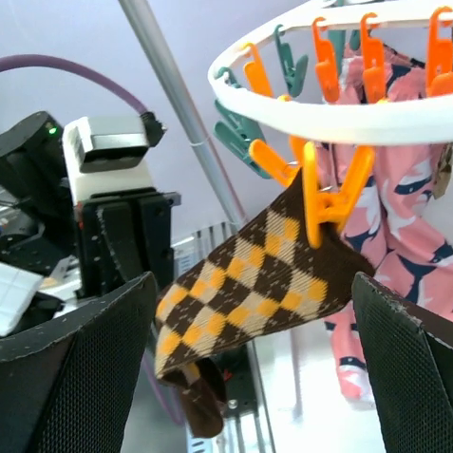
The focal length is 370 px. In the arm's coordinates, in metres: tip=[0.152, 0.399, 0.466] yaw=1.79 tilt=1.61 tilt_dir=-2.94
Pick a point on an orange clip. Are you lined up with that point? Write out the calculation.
Orange clip: pixel (324, 202)
Spot straight below the gripper: (279, 328)
Error right in the picture ≈ 0.033 m
Error up in the picture ≈ 0.037 m
Picture right, in the arm's axes = (cos(yaw), sin(yaw)) = (cos(1.79), sin(1.79)) = (-0.217, 0.976)
Picture up, in the arm's axes = (-sin(yaw), cos(yaw)) = (-0.976, -0.217)
Move = error right * picture right + error up * picture up = 0.033 * (-0.217, 0.976) + 0.037 * (-0.976, -0.217) = (-0.043, 0.024) m
Target = tip + move = (0.152, 0.399) + (-0.043, 0.024) = (0.109, 0.423) m
Distance to move = sqrt((-0.043)^2 + 0.024^2) = 0.049 m
Lined up (within 0.02 m)? 0.049 >= 0.02, so no
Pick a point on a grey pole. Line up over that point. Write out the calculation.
Grey pole: pixel (177, 102)
Spot straight below the gripper: (279, 328)
Error right in the picture ≈ -0.083 m
Error up in the picture ≈ 0.227 m
Picture right, in the arm's axes = (cos(yaw), sin(yaw)) = (cos(1.79), sin(1.79)) = (-0.217, 0.976)
Picture up, in the arm's axes = (-sin(yaw), cos(yaw)) = (-0.976, -0.217)
Move = error right * picture right + error up * picture up = -0.083 * (-0.217, 0.976) + 0.227 * (-0.976, -0.217) = (-0.204, -0.130) m
Target = tip + move = (0.152, 0.399) + (-0.204, -0.130) = (-0.052, 0.269) m
Distance to move = sqrt((-0.204)^2 + (-0.130)^2) = 0.242 m
Lined up before the move (within 0.02 m)? 0.242 >= 0.02, so no
